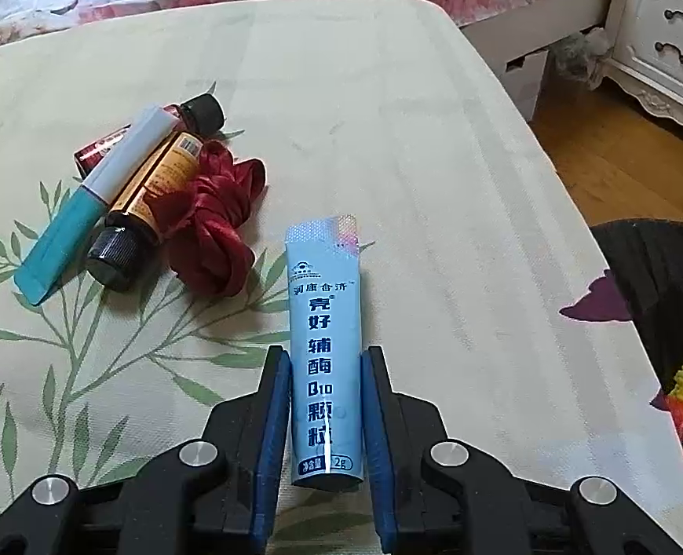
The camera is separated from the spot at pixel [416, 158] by twenty centimetres.
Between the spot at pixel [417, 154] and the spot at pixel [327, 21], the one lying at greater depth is the spot at pixel [327, 21].
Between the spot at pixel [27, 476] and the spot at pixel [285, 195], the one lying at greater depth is the spot at pixel [285, 195].
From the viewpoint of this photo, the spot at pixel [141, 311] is sixteen centimetres away.
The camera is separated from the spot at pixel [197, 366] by fourteen centimetres.
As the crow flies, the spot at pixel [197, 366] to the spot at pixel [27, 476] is seven centimetres.
